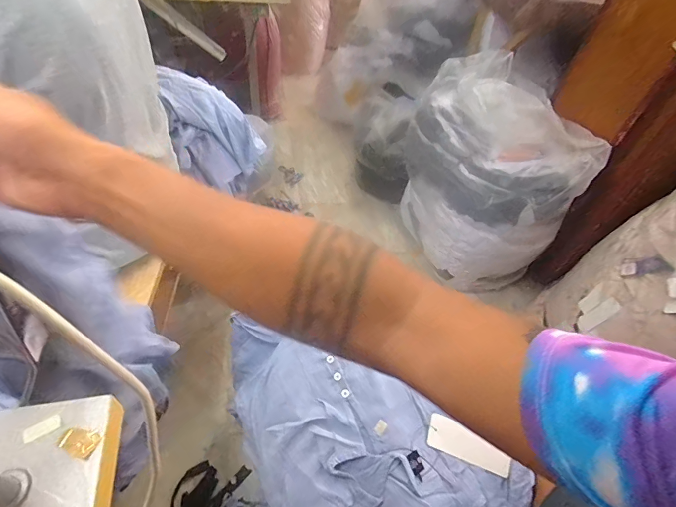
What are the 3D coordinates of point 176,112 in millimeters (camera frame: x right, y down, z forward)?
(-372, -325, 884)

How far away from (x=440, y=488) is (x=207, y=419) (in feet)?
2.390

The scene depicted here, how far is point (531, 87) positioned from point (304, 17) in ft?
5.037

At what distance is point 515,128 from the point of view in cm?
110.4

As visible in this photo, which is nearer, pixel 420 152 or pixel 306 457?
pixel 306 457

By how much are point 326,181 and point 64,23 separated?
1.318 metres

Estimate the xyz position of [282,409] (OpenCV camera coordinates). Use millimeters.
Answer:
(-78, 219, 539)

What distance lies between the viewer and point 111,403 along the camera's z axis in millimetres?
351

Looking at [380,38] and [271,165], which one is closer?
[271,165]

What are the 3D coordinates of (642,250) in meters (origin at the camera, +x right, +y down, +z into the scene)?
(0.786, -0.008, 0.992)

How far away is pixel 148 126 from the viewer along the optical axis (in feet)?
2.373

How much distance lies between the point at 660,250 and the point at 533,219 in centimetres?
32.2

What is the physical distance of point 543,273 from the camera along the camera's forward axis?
1.371 m

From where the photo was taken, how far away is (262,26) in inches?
64.50

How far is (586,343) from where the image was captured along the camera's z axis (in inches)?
8.27

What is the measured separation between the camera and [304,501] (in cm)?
47.7

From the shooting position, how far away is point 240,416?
0.630 m

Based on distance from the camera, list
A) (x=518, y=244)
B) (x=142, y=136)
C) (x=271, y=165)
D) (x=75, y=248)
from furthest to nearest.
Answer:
(x=271, y=165)
(x=518, y=244)
(x=142, y=136)
(x=75, y=248)

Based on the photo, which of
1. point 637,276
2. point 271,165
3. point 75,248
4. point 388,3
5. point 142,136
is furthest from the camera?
point 388,3

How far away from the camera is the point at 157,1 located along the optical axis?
1.189 metres

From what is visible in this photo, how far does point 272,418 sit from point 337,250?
37.6cm

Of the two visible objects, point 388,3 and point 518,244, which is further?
point 388,3

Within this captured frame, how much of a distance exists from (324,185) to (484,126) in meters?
0.751
